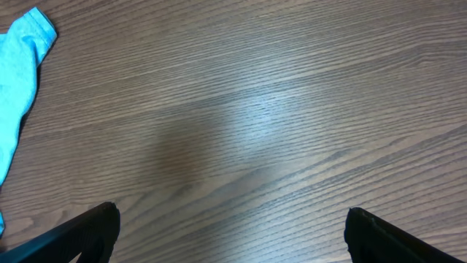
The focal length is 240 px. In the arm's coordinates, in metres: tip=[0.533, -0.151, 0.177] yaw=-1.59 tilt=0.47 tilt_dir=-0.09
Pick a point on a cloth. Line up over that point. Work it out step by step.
Cloth: pixel (26, 41)
Going straight down, the gripper lands at: (227, 163)
Gap right in the picture: about -0.217 m
Gap up in the picture: about 0.132 m
Picture right, in the arm's axes = (cos(yaw), sin(yaw)) = (cos(-1.59), sin(-1.59)) = (-0.019, -1.000)
Picture up, in the arm's axes = (-sin(yaw), cos(yaw)) = (1.000, -0.019)
Move = gap right * picture right + gap up * picture up = -0.217 * (-0.019, -1.000) + 0.132 * (1.000, -0.019) = (0.136, 0.214) m
New position = tip + move = (0.533, -0.151) + (0.136, 0.214) = (0.669, 0.063) m
Length of the move = sqrt(0.136^2 + 0.214^2) = 0.254 m
Lined up before the move (within 0.02 m)? 0.254 >= 0.02, so no
